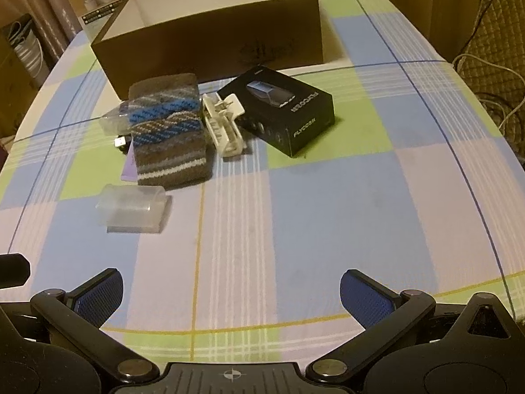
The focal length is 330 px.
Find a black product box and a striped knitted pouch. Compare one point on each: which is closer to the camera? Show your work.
Black product box: pixel (288, 112), depth ~ 36.2 cm
Striped knitted pouch: pixel (165, 106), depth ~ 39.8 cm
Compare the depths: 36.2 < 39.8
Closer to the camera: black product box
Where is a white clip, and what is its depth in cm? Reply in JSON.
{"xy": [219, 112], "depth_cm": 39.1}
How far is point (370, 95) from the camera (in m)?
0.41
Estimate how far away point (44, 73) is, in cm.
151.3
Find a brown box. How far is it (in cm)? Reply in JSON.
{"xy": [216, 22], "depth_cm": 42.1}
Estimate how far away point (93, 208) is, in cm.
40.4
